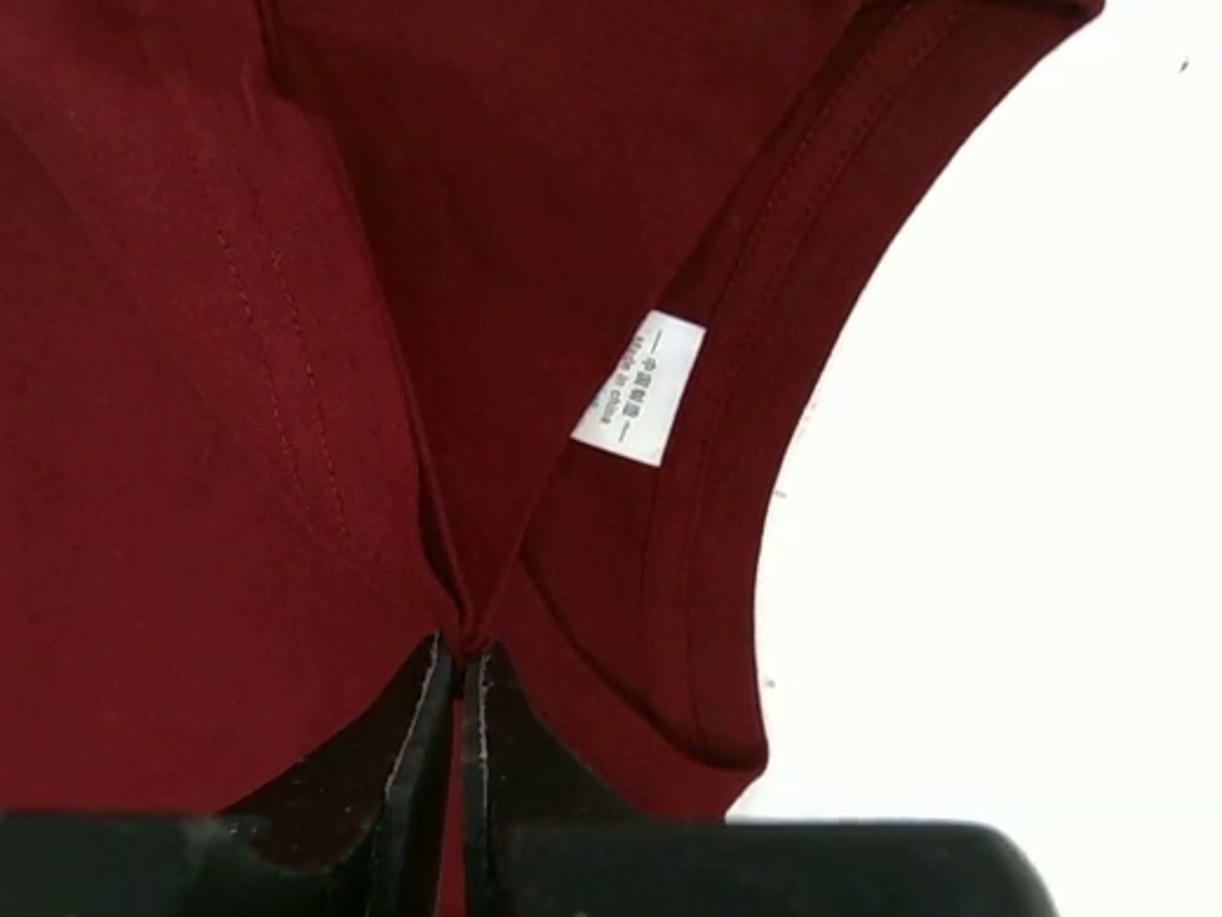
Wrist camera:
Physically, the neck label is about 31 millimetres in length.
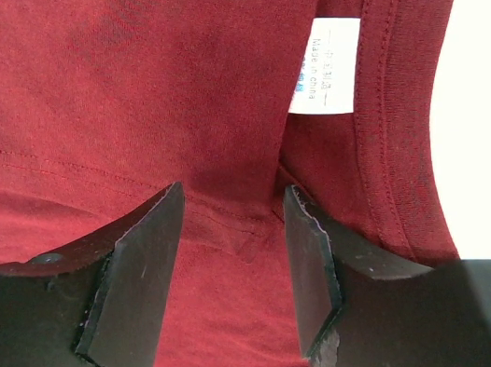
Physically, the white neck label is about 32 millimetres in length.
